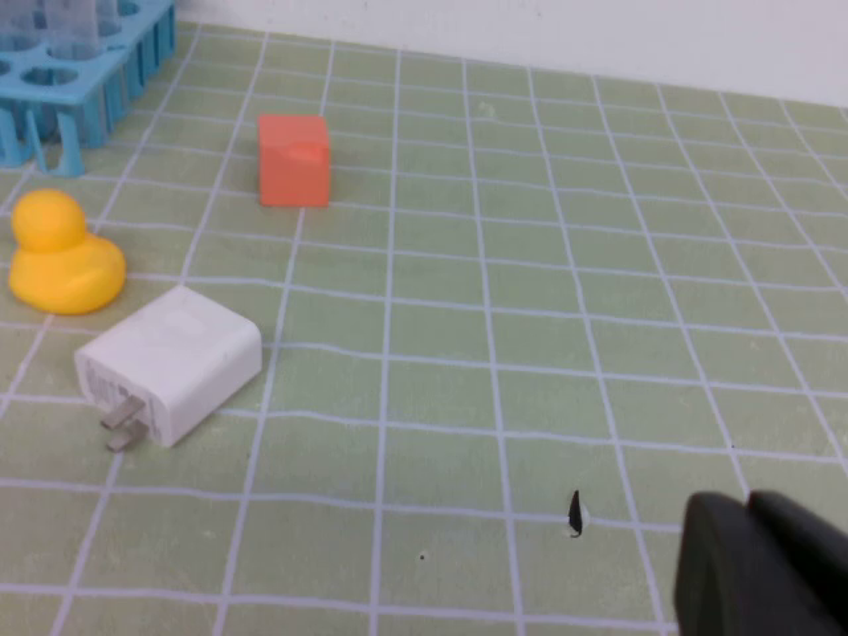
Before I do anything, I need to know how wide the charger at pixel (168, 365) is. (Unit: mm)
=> I'd put it at 66 mm.
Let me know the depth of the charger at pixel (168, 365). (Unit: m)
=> 0.302 m or so.
